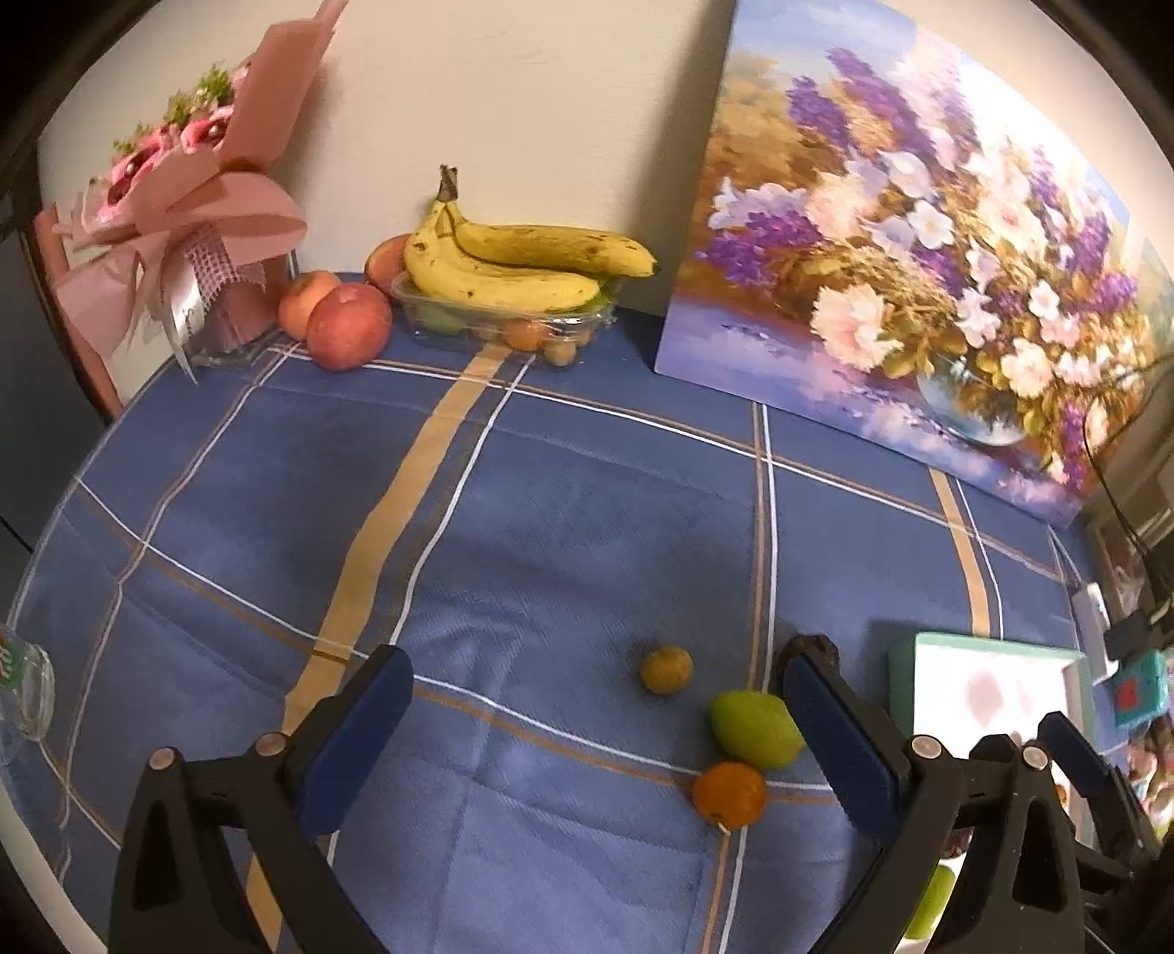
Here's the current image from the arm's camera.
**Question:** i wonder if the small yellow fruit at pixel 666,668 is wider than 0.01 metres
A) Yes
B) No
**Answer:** A) Yes

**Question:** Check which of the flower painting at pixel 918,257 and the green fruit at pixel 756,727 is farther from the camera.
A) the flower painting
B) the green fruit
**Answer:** A) the flower painting

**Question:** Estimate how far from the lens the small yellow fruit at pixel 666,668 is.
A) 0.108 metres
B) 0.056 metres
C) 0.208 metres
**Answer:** C) 0.208 metres

